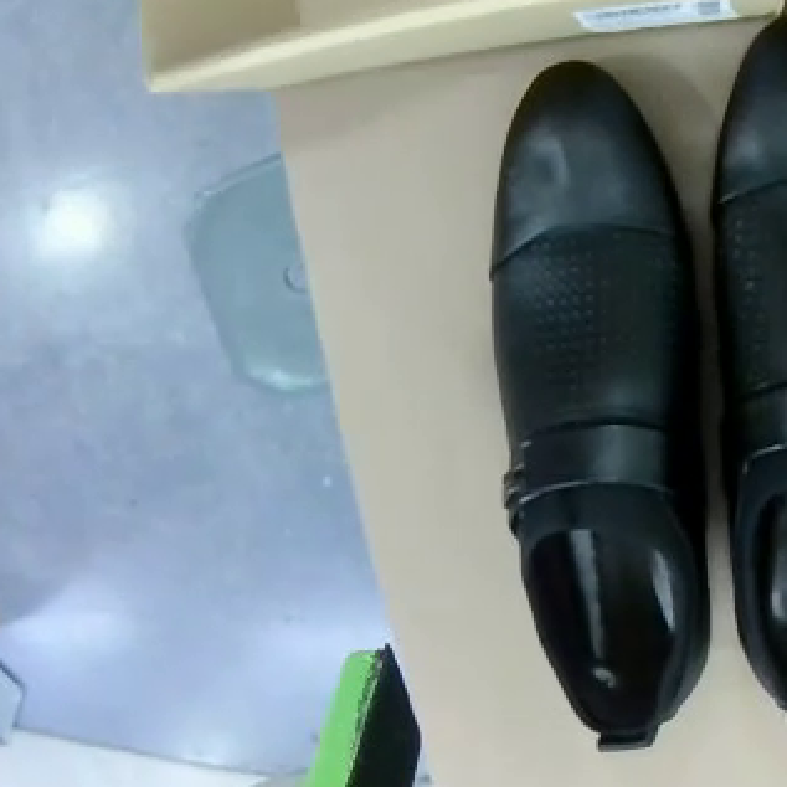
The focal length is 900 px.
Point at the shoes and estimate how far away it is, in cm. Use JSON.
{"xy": [599, 366], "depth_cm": 33.1}
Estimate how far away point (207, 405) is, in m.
1.580
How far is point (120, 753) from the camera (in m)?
2.046
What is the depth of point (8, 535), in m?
1.882
